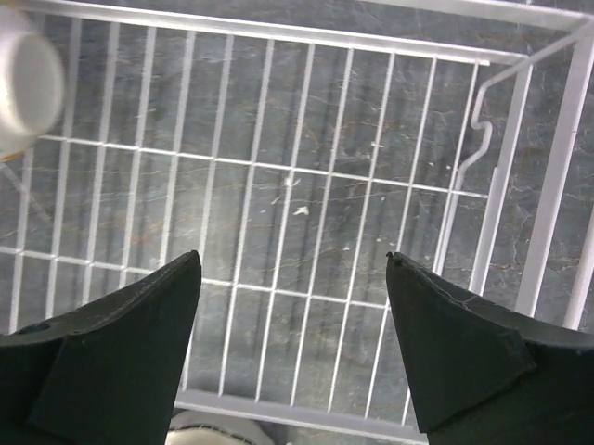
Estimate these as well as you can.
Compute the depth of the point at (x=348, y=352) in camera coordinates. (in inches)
11.7
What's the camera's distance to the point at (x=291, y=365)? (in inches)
11.9
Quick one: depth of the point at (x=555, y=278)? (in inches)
11.2
